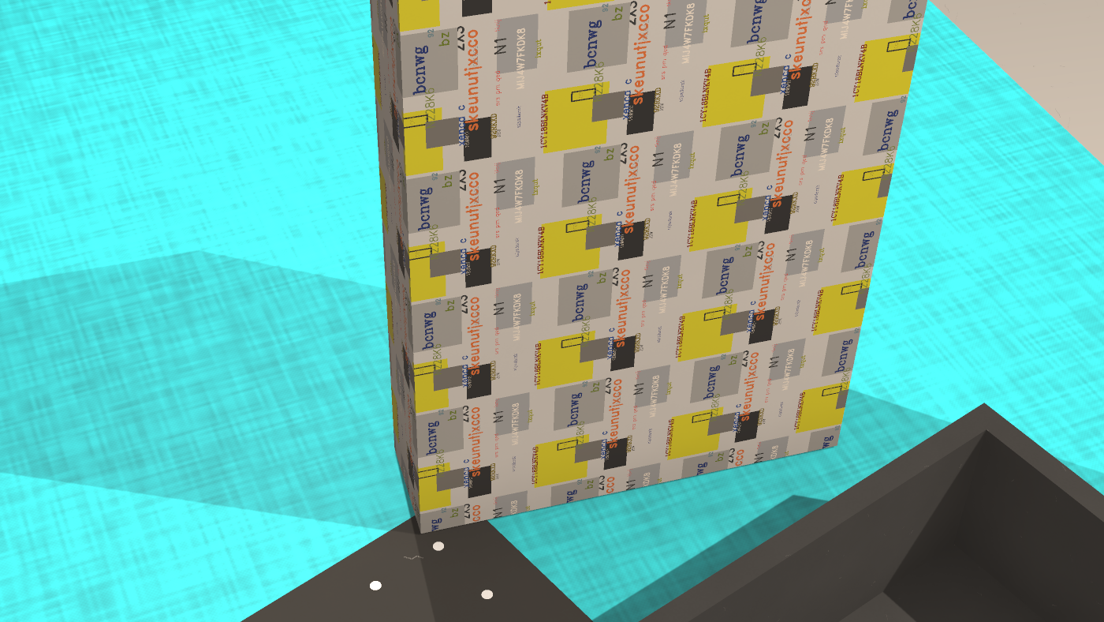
pixel (977, 63) depth from viewpoint	101.9 centimetres
point-to-point distance pixel (427, 481)–pixel (499, 389)	5.6 centimetres
range to pixel (346, 41)	101.9 centimetres
depth at pixel (427, 481)	72.8 centimetres
pixel (499, 389) z-depth	70.3 centimetres
pixel (977, 63) distance from pixel (346, 41)	37.0 centimetres
